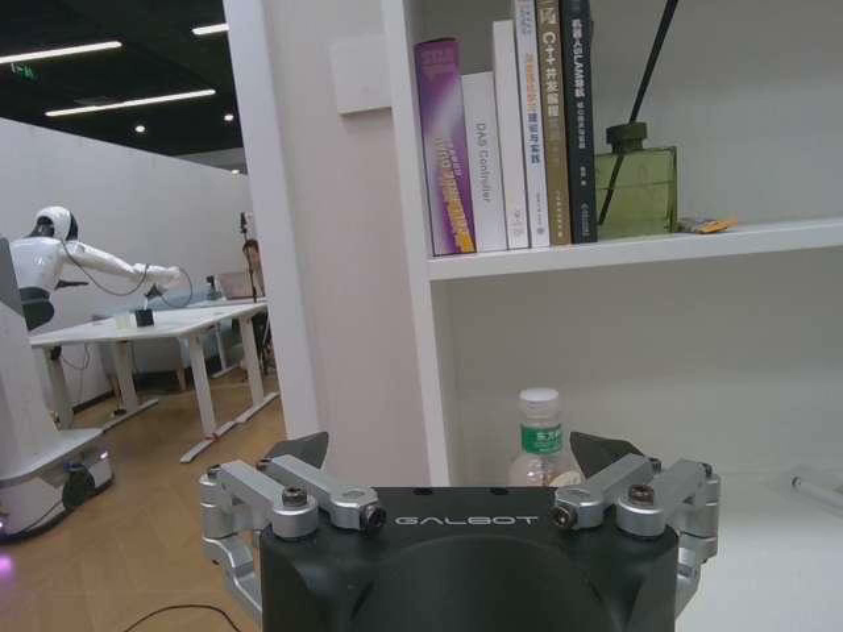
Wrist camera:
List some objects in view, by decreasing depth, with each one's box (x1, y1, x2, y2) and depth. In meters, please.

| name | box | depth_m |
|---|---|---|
| small black box | [134, 308, 154, 328] | 3.051 |
| white table | [30, 303, 278, 462] | 3.020 |
| white humanoid robot | [0, 207, 180, 541] | 2.262 |
| green glass bottle | [595, 122, 677, 241] | 0.537 |
| black stick | [598, 0, 678, 225] | 0.533 |
| clear plastic bottle | [508, 388, 582, 486] | 0.502 |
| purple book | [415, 38, 476, 255] | 0.493 |
| white book | [462, 72, 507, 251] | 0.490 |
| white book | [512, 0, 549, 248] | 0.478 |
| black book | [560, 0, 598, 244] | 0.474 |
| white book | [493, 20, 530, 249] | 0.468 |
| brown book | [536, 0, 572, 245] | 0.463 |

